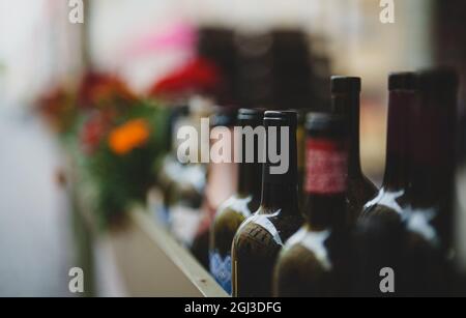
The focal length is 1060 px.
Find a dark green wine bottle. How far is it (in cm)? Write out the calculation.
Position in the image: (389, 197)
Opposite edges: (373, 294), (408, 73)
Span in the image = √((408 − 373)² + (294 − 73)²) = 224 px
Real span ≈ 22.7 cm
Distance from the camera = focal length × real span / span in the image = 1060 × 22.7 / 224 = 107.4 cm
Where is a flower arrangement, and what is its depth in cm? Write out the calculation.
Position in the image: (123, 155)
Opposite edges: (105, 225), (138, 100)
Span in the image = √((138 − 105)² + (225 − 100)²) = 129 px
Real span ≈ 26.8 cm
Distance from the camera = focal length × real span / span in the image = 1060 × 26.8 / 129 = 220.2 cm
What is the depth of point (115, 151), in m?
2.213
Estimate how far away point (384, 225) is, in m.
1.076
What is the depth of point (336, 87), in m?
1.147
